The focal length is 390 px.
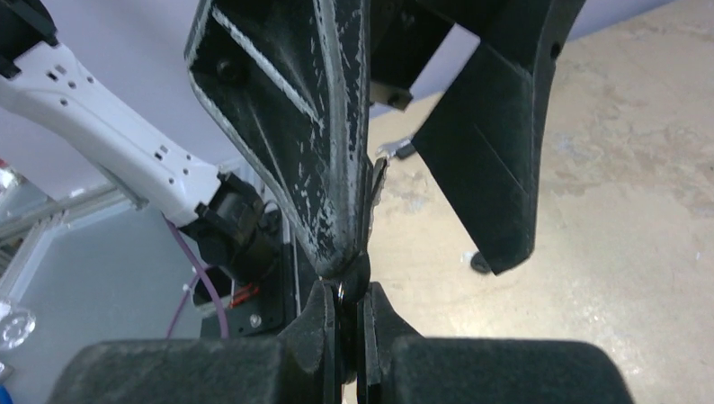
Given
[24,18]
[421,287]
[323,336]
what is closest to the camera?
[323,336]

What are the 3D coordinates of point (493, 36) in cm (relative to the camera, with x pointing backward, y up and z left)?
(-14.9, 6.3, -5.2)

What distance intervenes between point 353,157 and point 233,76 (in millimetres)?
53

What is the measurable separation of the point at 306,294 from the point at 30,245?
658 mm

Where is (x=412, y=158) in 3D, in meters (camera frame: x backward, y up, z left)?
(-0.594, 0.066, -0.084)

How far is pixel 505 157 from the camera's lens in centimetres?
13.9

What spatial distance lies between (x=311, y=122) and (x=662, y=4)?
0.840 metres

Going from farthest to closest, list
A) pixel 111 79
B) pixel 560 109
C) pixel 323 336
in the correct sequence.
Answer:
pixel 111 79 → pixel 560 109 → pixel 323 336

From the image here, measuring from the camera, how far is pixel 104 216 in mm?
775

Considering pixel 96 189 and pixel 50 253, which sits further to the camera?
pixel 96 189

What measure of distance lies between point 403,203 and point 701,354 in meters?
0.336

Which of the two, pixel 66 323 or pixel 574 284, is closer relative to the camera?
pixel 574 284

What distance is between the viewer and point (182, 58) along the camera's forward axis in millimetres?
614

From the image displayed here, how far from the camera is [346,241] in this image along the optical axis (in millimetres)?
92

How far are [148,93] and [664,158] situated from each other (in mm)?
742

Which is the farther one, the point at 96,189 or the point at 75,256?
the point at 96,189

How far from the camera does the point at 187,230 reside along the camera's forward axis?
428 millimetres

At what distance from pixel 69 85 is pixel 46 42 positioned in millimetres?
39

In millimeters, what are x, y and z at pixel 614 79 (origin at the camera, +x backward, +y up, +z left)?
(-567, 179, -377)

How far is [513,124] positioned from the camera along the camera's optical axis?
0.452 ft

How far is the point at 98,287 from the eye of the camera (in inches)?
24.73

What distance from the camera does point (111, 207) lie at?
0.790 meters

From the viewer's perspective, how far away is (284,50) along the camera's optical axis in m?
0.106
